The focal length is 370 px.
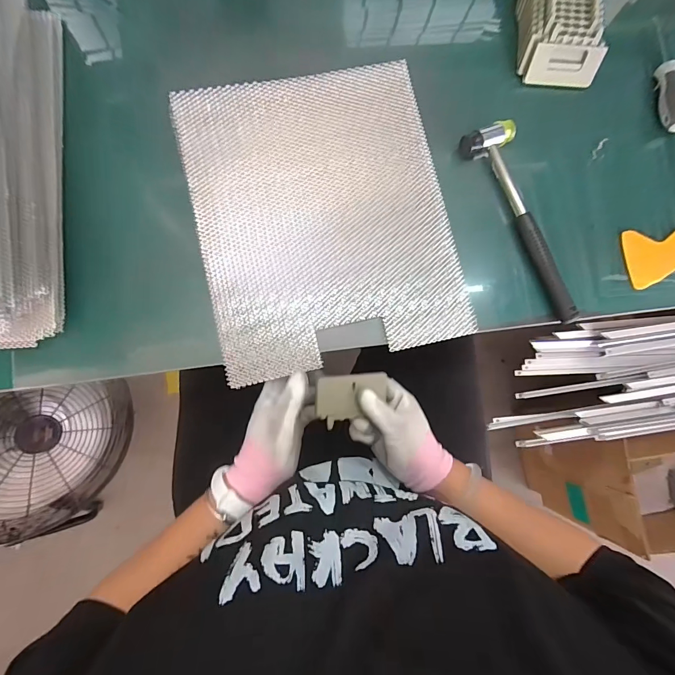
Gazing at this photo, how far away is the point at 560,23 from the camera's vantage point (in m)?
0.421

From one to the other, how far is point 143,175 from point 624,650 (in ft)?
3.043

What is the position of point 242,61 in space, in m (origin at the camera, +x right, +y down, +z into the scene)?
(-0.150, -0.437, 0.587)

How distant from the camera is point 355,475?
0.411 m

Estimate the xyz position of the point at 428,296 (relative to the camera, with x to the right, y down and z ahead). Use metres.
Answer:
(0.103, -0.046, 0.419)

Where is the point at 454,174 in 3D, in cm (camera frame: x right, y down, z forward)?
(15.1, -20.9, 47.7)

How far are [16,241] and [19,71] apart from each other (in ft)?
0.547

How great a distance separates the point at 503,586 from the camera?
0.787ft

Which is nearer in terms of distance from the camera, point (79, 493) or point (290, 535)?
point (290, 535)

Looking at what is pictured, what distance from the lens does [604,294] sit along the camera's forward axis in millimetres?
704

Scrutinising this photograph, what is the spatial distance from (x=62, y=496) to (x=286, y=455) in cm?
76.6

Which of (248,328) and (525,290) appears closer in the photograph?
(248,328)

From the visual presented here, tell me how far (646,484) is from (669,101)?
2.651 feet

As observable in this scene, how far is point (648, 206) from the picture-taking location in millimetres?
597

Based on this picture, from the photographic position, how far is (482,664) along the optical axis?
0.216 meters

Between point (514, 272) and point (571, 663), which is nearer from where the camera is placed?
point (571, 663)

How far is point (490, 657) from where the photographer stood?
0.217 m

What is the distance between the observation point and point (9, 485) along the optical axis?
2.462ft

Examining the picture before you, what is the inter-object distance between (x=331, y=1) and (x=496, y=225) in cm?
43.9

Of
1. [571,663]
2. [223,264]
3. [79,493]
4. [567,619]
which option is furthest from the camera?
[79,493]

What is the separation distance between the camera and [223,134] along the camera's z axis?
16.34 inches

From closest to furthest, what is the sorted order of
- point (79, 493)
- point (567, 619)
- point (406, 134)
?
point (567, 619) → point (406, 134) → point (79, 493)

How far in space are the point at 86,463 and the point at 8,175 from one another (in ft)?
2.481
